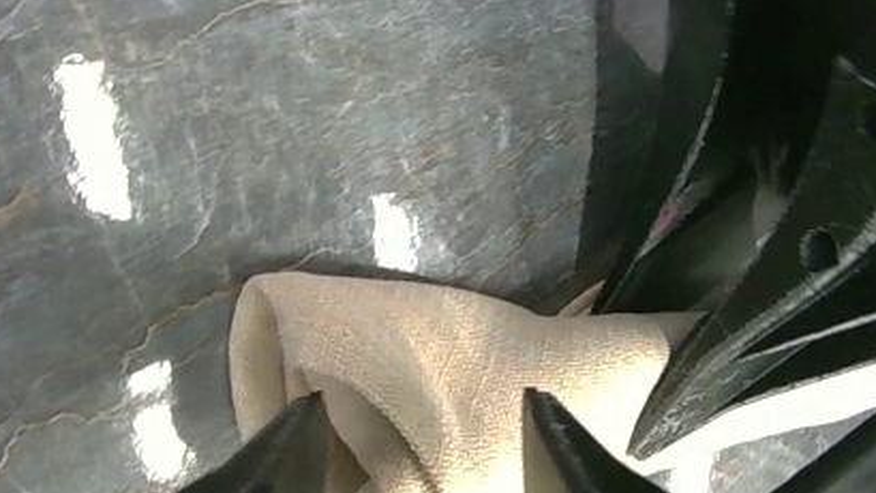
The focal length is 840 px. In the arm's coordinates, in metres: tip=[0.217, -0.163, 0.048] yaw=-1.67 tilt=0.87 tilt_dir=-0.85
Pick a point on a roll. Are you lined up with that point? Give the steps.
Roll: pixel (442, 359)
Where the gripper would land if lowered straight down: (368, 388)
Error right in the picture ≈ 0.019 m
Error up in the picture ≈ 0.002 m
Picture right, in the arm's axes = (cos(yaw), sin(yaw)) = (cos(-1.67), sin(-1.67)) = (-0.099, -0.995)
Picture up, in the arm's axes = (-sin(yaw), cos(yaw)) = (0.995, -0.099)
Move = error right × picture right + error up × picture up = 0.019 × (-0.099, -0.995) + 0.002 × (0.995, -0.099) = (0.000, -0.019) m
Goal = tip + move = (0.217, -0.163) + (0.000, -0.019) = (0.217, -0.182) m
Length of the move = √(0.000² + (-0.019)²) = 0.019 m
Lined up (within 0.02 m)? 0.019 < 0.02, so yes
